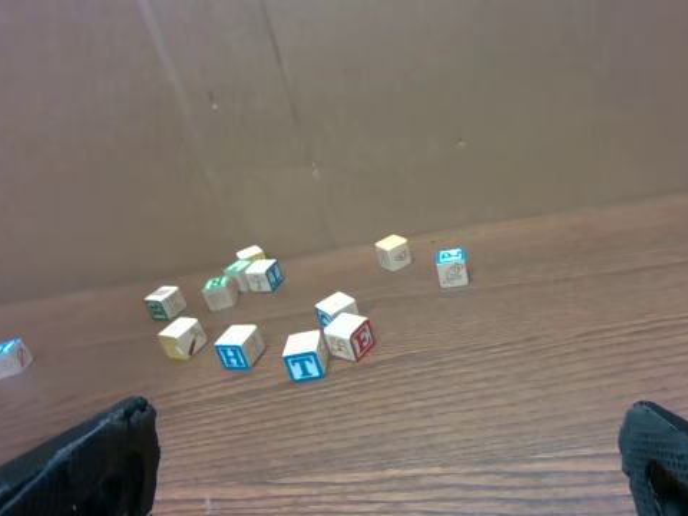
Identify whether the blue-faced cube at 304,351 is left or right of the gripper in the image.

left

Along the direction of approach, how far does the blue-faced cube at 304,351 lie ahead of the tips (centimetres)? Just the number.

25.2

